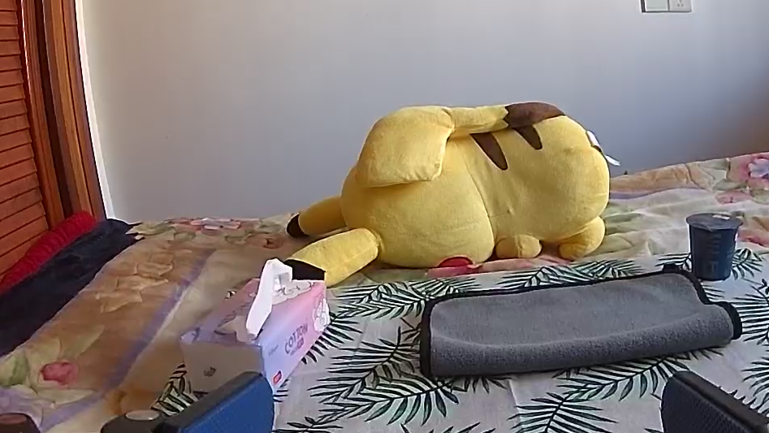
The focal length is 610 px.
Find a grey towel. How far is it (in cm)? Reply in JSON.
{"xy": [575, 331], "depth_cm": 51.8}
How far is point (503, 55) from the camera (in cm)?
167.0
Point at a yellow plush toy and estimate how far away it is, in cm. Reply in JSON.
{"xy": [475, 193], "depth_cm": 78.2}
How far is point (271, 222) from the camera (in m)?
1.025
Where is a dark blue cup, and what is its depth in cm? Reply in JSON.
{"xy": [712, 244], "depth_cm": 61.6}
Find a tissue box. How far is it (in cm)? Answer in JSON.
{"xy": [270, 328], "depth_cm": 47.0}
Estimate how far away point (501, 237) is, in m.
0.798
